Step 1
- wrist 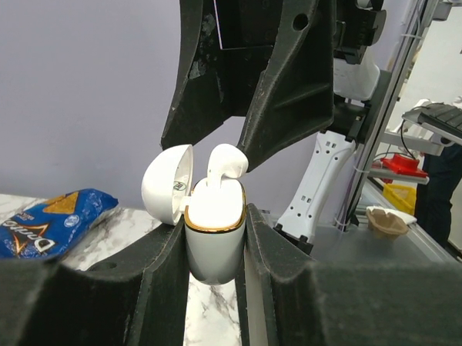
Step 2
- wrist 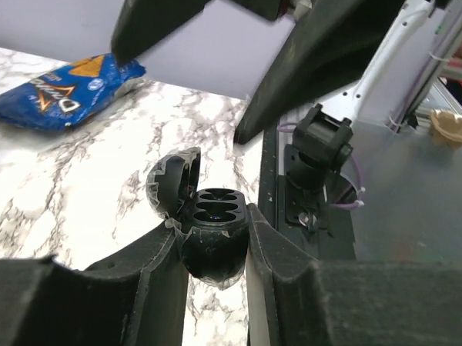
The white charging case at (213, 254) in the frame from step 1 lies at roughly 4.1 in from the camera.
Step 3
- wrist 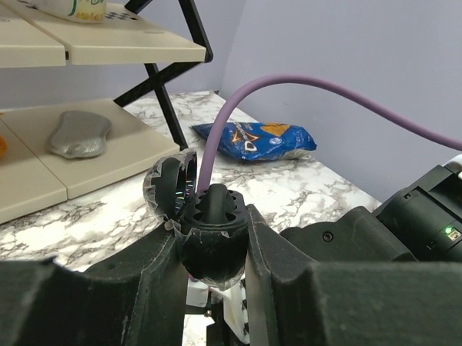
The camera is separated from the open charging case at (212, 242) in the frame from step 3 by 3.7 in.
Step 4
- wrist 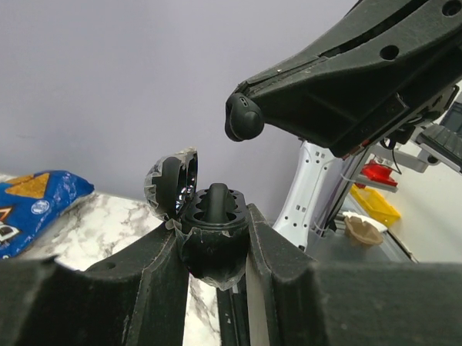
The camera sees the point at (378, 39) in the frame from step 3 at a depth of 27.4 in.
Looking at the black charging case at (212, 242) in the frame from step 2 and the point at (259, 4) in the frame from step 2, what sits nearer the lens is the black charging case at (212, 242) in the frame from step 2.
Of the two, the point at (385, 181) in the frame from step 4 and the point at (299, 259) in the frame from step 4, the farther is the point at (385, 181) in the frame from step 4.
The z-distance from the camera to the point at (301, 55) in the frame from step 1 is 6.7 in.
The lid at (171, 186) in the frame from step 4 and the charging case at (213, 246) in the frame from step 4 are 0.9 in apart.
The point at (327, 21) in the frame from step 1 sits 6.4 in from the camera.
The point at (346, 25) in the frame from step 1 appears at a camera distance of 11.1 in.
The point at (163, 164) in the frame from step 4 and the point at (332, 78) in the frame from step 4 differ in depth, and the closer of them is the point at (163, 164) in the frame from step 4.
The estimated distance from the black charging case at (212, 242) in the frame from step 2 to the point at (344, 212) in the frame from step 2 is 18.5 in.
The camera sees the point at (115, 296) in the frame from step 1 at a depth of 2.0 in.
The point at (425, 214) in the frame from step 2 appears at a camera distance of 21.6 in.
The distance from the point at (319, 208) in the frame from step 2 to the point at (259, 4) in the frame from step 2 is 15.7 in.
